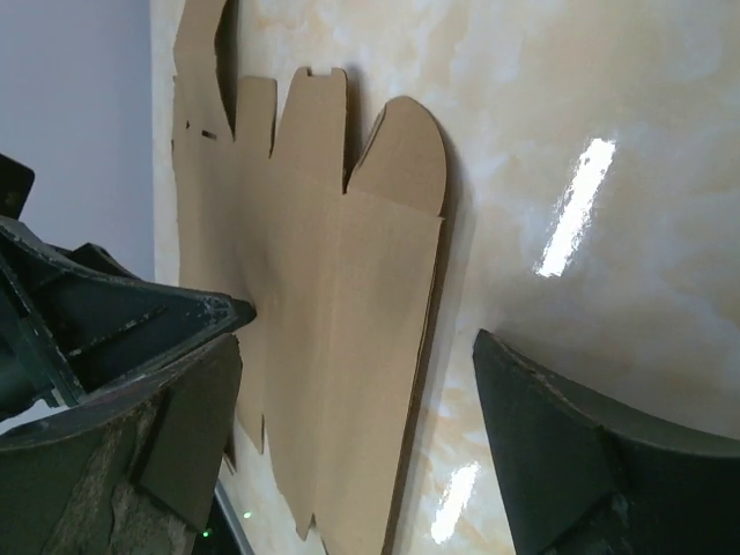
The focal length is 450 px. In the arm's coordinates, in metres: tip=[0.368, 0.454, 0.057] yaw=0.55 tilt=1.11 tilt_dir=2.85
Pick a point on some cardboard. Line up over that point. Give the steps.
Cardboard: at (330, 253)
Where the gripper would land: (422, 330)
Error right in the picture ≈ -0.060 m
Error up in the picture ≈ 0.024 m
Picture right, in the arm's axes = (cos(yaw), sin(yaw)) = (cos(0.55), sin(0.55)) = (0.853, 0.523)
Picture up, in the arm's axes = (-sin(yaw), cos(yaw)) = (-0.523, 0.853)
Move = error right * picture right + error up * picture up = -0.060 * (0.853, 0.523) + 0.024 * (-0.523, 0.853) = (-0.064, -0.011) m
New position = tip + move = (0.368, 0.454) + (-0.064, -0.011) = (0.304, 0.443) m
Length of the move = sqrt((-0.064)^2 + (-0.011)^2) = 0.065 m
Lined up before the move (within 0.02 m)? 0.065 >= 0.02, so no
